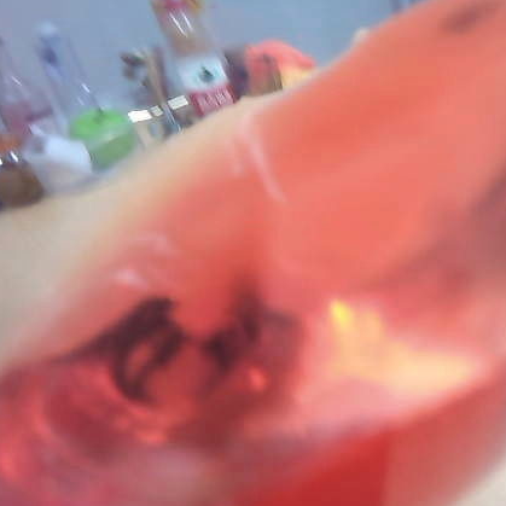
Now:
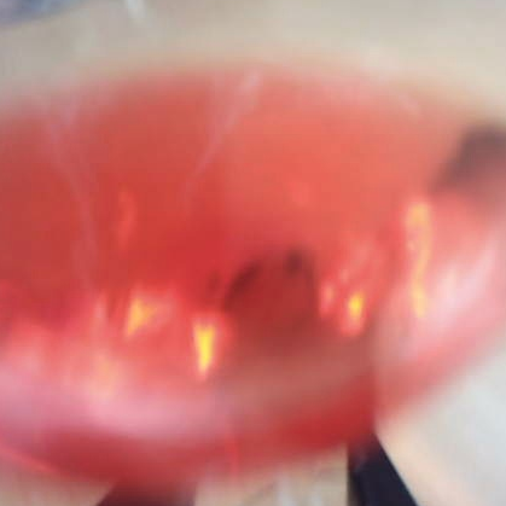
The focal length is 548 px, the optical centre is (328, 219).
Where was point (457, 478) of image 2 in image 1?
out of view
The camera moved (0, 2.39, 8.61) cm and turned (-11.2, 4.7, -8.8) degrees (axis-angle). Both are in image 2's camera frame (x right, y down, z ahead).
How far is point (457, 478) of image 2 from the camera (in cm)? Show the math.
Same point in image 1: out of view, so can't triangulate
Depth by eye ≈ 16.5 cm
